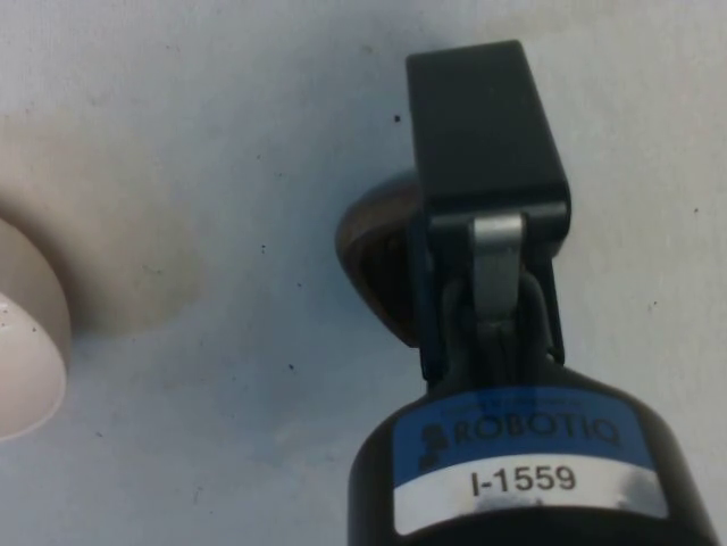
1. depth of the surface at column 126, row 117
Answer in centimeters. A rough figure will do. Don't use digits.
Twenty-five centimetres.
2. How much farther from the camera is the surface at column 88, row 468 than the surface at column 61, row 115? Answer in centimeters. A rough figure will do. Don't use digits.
Seventeen centimetres.
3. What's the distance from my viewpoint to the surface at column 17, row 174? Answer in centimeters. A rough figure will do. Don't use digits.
Twenty-seven centimetres.
